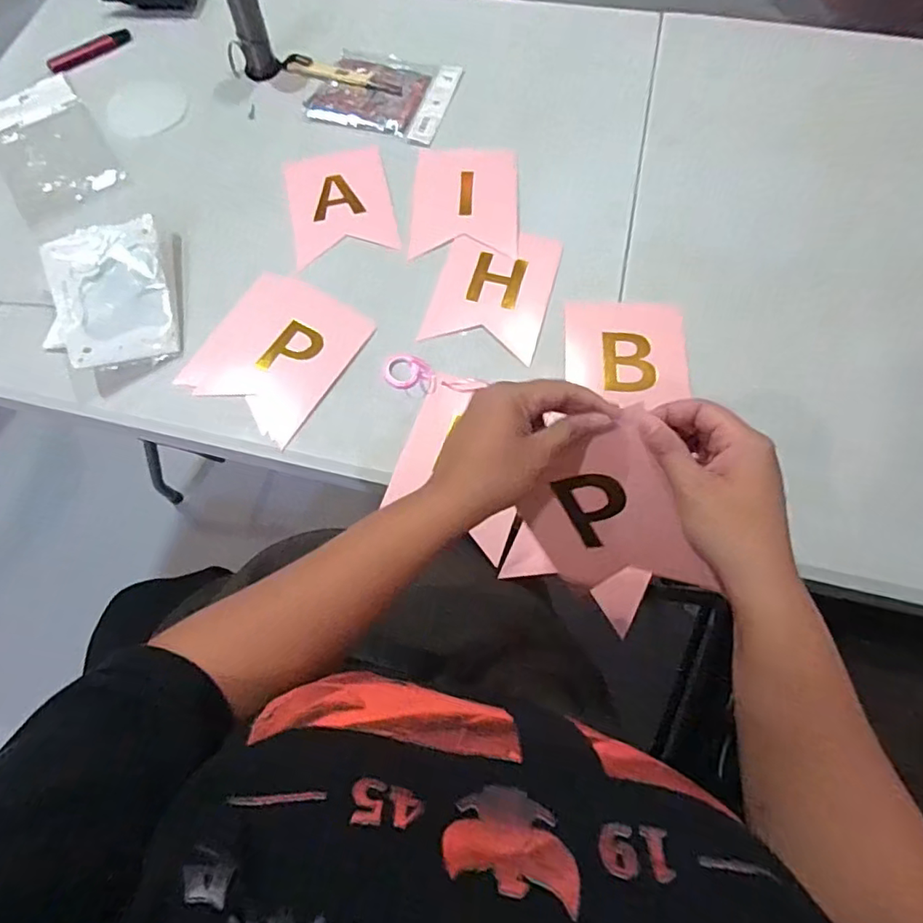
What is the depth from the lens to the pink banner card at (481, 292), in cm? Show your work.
Opposite edges: (554, 240), (524, 365)
Actual size parallel to the image plane ≈ 14.0 cm
Size in the image = √((554 - 524)² + (365 - 240)²) = 129 px
Focal length ≈ 570 px
Depth = focal length × actual size / size in the image = 570 × 14.0 / 129 = 61.9 cm
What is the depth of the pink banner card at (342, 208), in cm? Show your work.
Opposite edges: (372, 147), (394, 250)
Actual size parallel to the image plane ≈ 12.5 cm
Size in the image = √((394 - 372)² + (250 - 147)²) = 105 px
Depth = focal length × actual size / size in the image = 570 × 12.5 / 105 = 67.9 cm
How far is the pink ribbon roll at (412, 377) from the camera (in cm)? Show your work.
Opposite edges: (382, 374), (435, 374)
Actual size parallel to the image plane ≈ 5.4 cm
Size in the image = 435 - 382 = 53 px
Depth = focal length × actual size / size in the image = 570 × 5.4 / 53 = 58.1 cm
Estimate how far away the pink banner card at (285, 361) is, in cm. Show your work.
Opposite edges: (356, 311), (261, 433)
Actual size parallel to the image plane ≈ 16.4 cm
Size in the image = √((356 - 261)² + (433 - 311)²) = 155 px
Depth = focal length × actual size / size in the image = 570 × 16.4 / 155 = 60.3 cm
